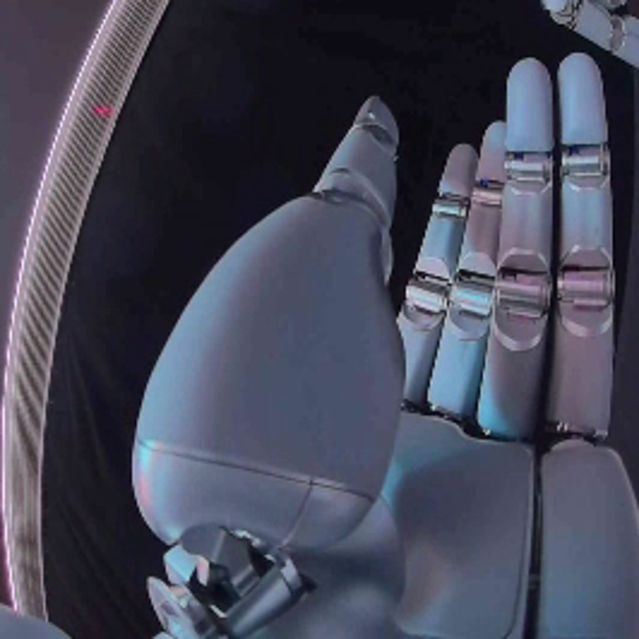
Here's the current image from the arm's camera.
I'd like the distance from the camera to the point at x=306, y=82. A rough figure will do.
about 70 centimeters
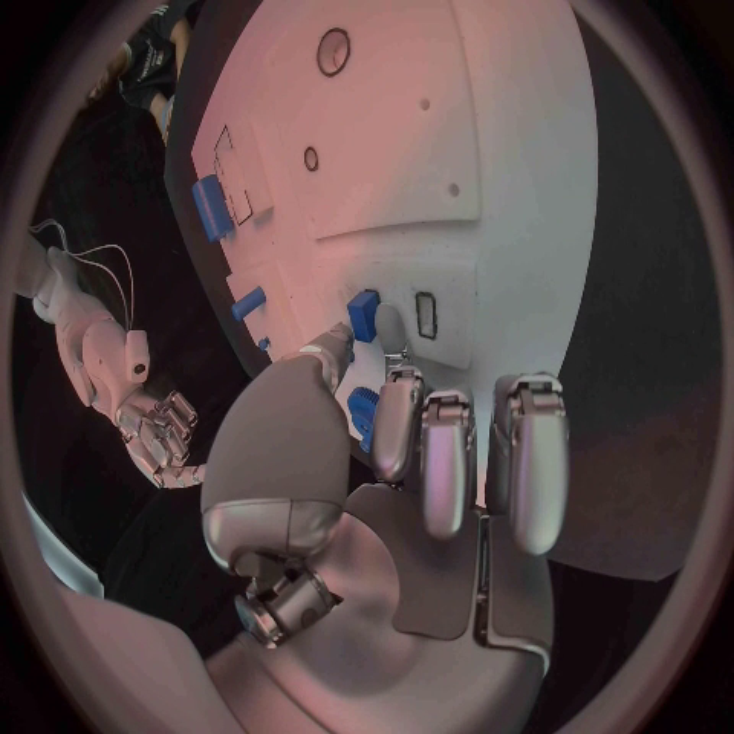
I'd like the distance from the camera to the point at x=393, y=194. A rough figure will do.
about 9 centimeters
